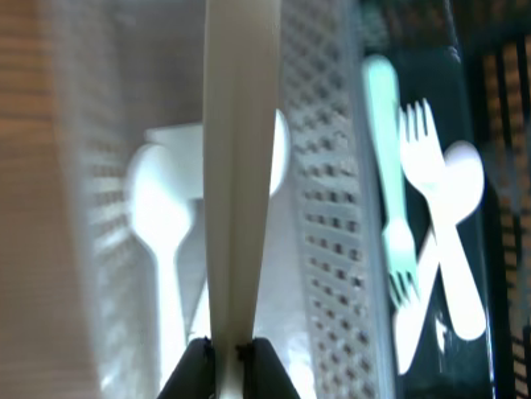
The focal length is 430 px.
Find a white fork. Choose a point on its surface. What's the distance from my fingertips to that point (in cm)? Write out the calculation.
Where the fingertips would meet: pixel (219, 361), depth ≈ 9.5 cm
White fork: pixel (422, 156), depth ≈ 27.0 cm
Ahead = object depth − fingertip depth = 27.0 − 9.5 = 17.5 cm
Right of the fingertips ≈ 12.6 cm
Down from the fingertips ≈ -6.7 cm
Straight-line distance = √(ahead² + right² + down²) = √(17.5² + 12.6² + (-6.7)²) = 22.6 cm
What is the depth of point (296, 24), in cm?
23.6
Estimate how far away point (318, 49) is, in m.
0.212
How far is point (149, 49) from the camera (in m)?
0.261
